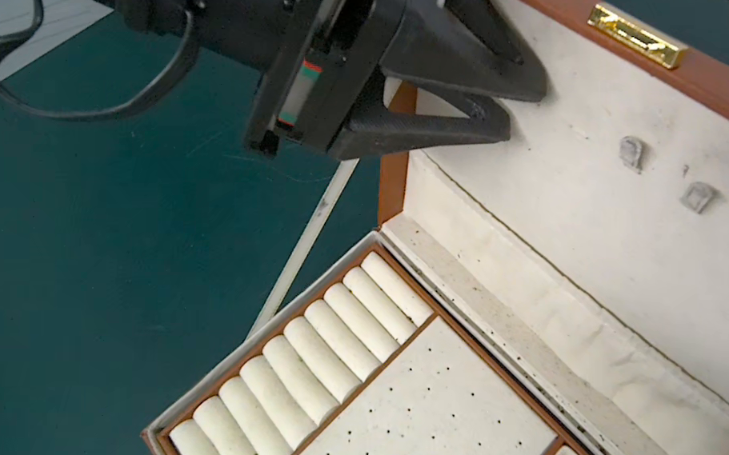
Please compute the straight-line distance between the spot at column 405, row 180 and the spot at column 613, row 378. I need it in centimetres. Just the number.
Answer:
15.9
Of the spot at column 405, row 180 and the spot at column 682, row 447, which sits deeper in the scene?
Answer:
spot at column 405, row 180
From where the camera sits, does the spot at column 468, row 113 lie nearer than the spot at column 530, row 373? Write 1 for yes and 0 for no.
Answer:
1
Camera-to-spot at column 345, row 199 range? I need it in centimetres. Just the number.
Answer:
44.9
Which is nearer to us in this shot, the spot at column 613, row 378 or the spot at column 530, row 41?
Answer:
spot at column 530, row 41
